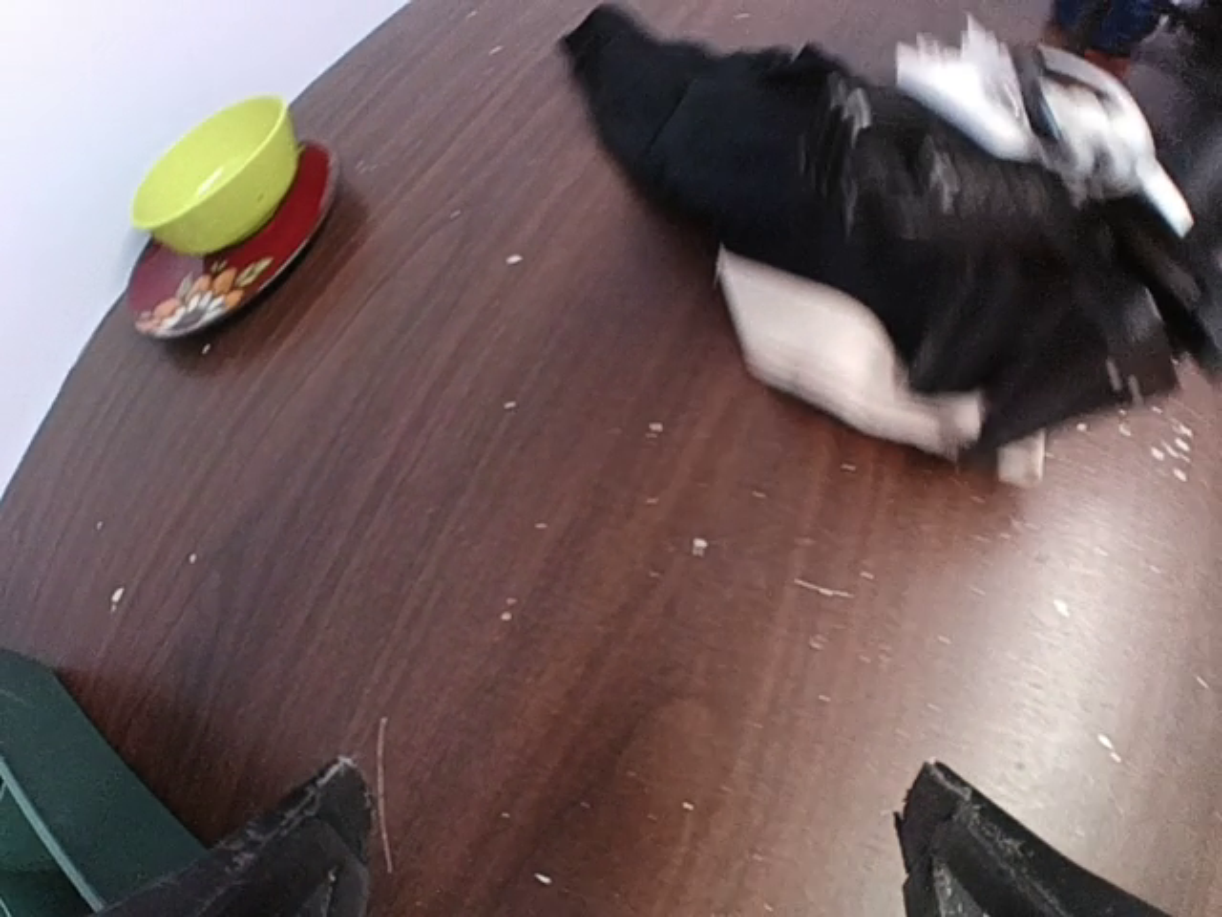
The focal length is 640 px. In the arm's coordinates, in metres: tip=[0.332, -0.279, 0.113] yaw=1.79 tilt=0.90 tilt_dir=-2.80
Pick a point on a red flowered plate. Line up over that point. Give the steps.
Red flowered plate: pixel (180, 295)
Spot straight below the gripper: (685, 795)
Gap right in the image ≈ -0.283 m
Gap up in the image ≈ 0.238 m
Image right, in the arm's axes = (cos(yaw), sin(yaw)) = (cos(1.79), sin(1.79)) = (-0.217, 0.976)
Image up, in the arm's axes = (-sin(yaw), cos(yaw)) = (-0.976, -0.217)
Move = gap right · image right + gap up · image up = -0.283 · (-0.217, 0.976) + 0.238 · (-0.976, -0.217) = (-0.171, -0.328) m
New position = tip + move = (0.332, -0.279) + (-0.171, -0.328) = (0.161, -0.607) m
Length of the move = √((-0.171)² + (-0.328)²) = 0.370 m
Lined up before moving (within 0.02 m)? 0.370 ≥ 0.02, so no
